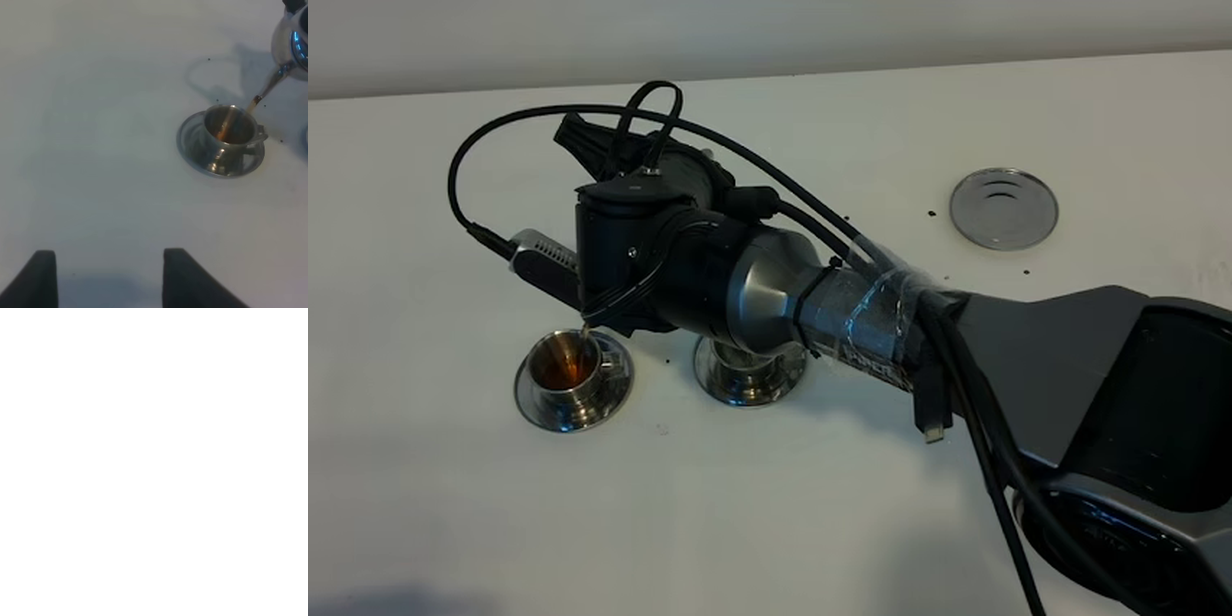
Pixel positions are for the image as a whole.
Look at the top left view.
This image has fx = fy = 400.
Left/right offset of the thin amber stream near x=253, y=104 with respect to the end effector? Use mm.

right: 173

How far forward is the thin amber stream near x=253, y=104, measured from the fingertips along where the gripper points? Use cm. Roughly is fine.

35

